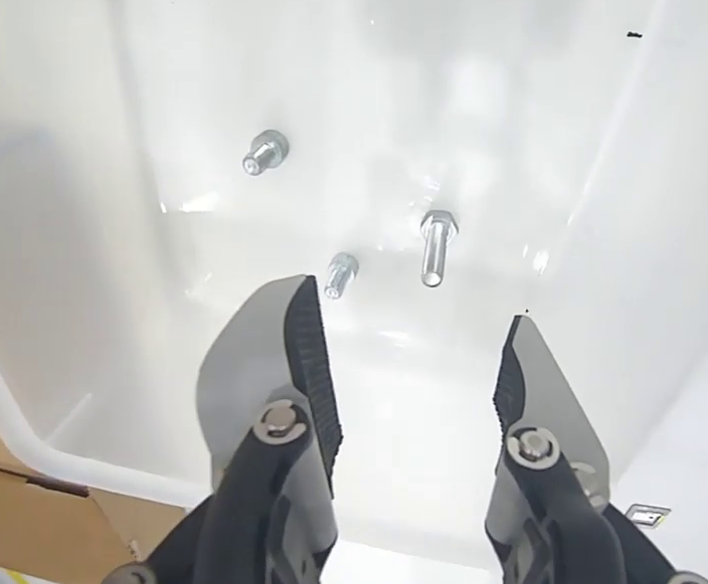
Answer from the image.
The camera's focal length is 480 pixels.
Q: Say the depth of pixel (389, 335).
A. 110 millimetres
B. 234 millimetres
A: B. 234 millimetres
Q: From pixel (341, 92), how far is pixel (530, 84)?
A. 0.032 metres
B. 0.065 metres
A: B. 0.065 metres
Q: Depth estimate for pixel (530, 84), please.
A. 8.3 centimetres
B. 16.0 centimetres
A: B. 16.0 centimetres
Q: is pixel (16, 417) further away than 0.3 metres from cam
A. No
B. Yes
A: A. No
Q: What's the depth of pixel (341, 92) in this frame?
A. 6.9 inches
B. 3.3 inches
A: A. 6.9 inches
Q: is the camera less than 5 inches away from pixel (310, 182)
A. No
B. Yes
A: A. No
